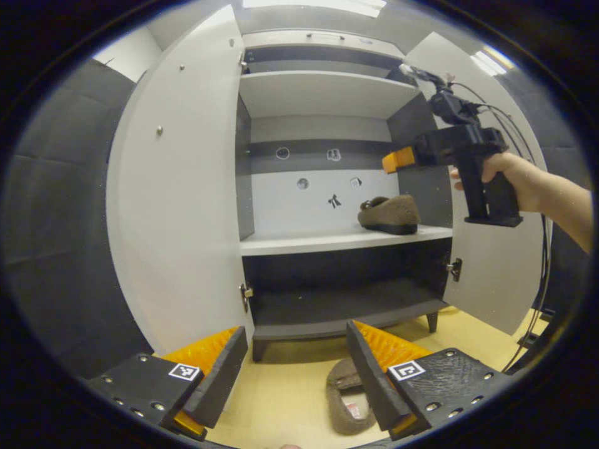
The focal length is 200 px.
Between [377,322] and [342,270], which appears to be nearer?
[377,322]

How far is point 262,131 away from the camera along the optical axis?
0.596 m

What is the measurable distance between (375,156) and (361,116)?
17.5cm

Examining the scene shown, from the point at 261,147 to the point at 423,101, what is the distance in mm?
541

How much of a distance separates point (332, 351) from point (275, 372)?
149 millimetres

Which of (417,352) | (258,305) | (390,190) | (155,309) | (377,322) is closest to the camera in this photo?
(417,352)

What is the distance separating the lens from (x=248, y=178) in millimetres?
556

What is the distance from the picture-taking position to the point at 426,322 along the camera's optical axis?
0.424 metres

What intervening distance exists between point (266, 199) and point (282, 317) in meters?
0.388

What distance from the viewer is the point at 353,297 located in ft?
1.507

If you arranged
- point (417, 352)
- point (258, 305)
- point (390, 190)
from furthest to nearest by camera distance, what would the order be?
1. point (390, 190)
2. point (258, 305)
3. point (417, 352)

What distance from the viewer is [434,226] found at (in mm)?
438

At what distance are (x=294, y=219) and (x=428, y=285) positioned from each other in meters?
0.453

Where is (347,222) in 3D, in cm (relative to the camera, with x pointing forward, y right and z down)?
(61.1, 14.9, -0.8)

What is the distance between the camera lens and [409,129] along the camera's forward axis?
19.41 inches

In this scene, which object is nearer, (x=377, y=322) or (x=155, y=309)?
(x=155, y=309)

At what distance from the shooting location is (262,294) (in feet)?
1.671

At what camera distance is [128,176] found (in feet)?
0.312

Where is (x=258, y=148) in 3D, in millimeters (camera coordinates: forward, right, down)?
(597, -130, -283)

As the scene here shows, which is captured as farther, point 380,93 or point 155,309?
point 380,93

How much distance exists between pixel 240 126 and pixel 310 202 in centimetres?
32.5

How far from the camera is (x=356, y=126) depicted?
0.608m

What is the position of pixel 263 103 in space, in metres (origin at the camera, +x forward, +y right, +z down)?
(0.512, -0.106, -0.430)
